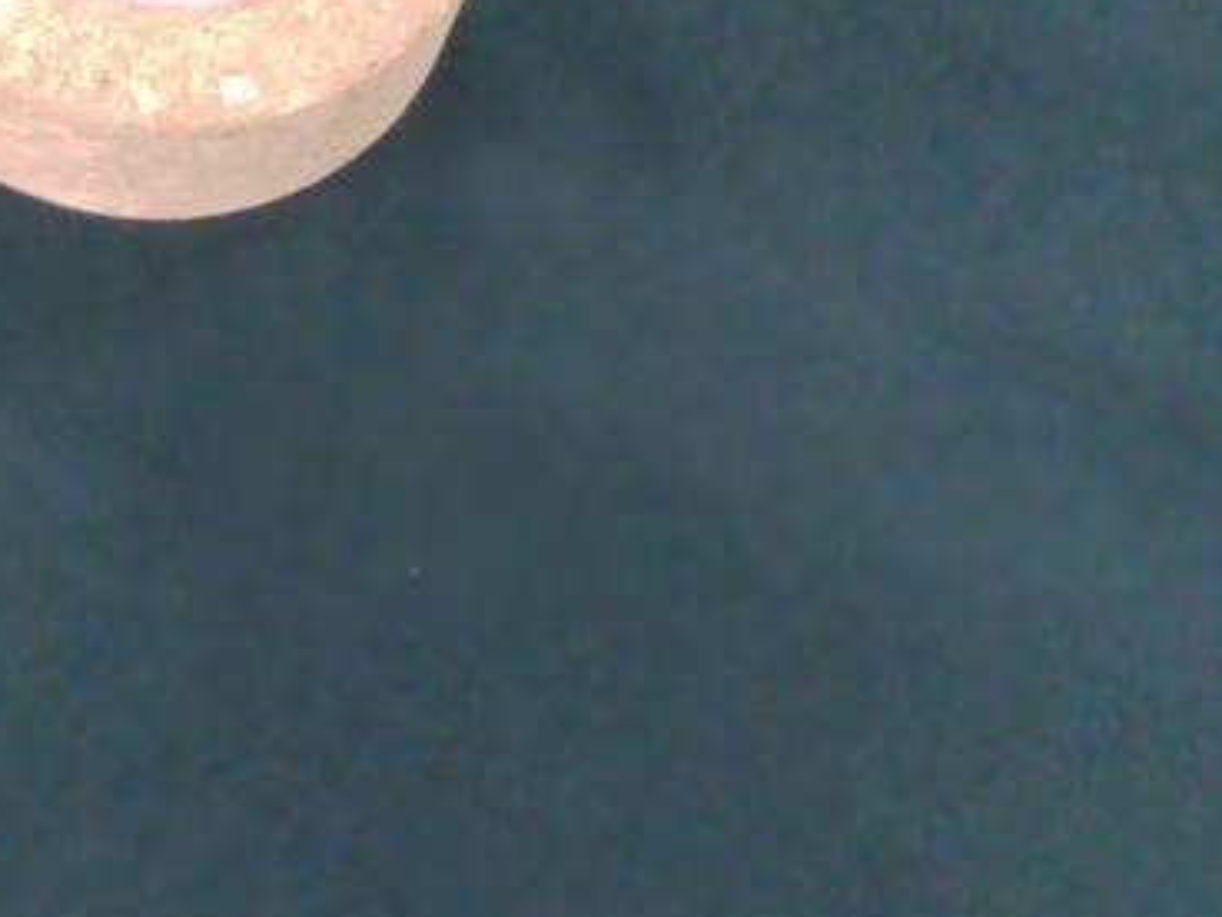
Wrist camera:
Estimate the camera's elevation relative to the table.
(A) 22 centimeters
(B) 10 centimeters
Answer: A
